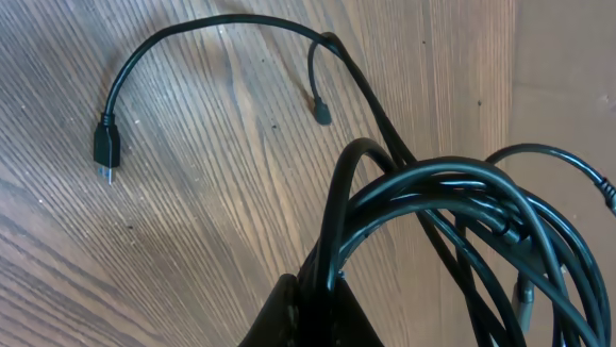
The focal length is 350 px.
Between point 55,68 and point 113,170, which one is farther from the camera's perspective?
point 113,170

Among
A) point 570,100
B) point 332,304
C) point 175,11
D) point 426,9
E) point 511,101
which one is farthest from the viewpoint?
point 511,101

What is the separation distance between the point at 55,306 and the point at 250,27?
10.04 inches

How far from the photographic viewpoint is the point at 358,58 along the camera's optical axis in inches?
12.76

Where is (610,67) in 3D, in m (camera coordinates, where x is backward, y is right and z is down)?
(-0.381, 0.346, -0.121)

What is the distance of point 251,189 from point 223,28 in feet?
0.45

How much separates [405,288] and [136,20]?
0.49m

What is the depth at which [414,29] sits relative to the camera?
1.142ft

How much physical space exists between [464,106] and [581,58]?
142 millimetres

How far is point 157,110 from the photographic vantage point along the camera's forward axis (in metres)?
0.25

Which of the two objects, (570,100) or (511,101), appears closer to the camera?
(570,100)

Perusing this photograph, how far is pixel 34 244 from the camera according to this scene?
0.24 meters

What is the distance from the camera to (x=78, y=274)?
262 millimetres

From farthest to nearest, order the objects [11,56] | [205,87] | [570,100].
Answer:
1. [570,100]
2. [205,87]
3. [11,56]

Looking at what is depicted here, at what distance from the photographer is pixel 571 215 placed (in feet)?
1.66

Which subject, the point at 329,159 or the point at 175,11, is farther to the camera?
the point at 329,159

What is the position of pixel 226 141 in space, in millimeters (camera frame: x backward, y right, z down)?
(-286, -67, -27)

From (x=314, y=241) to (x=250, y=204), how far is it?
0.10m

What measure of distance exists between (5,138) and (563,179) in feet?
2.05

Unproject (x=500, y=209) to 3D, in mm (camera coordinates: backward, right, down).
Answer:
(-108, 62, 11)

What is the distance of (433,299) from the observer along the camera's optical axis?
60.0 centimetres

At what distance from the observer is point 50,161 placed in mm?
227

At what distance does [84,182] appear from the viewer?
24.1cm
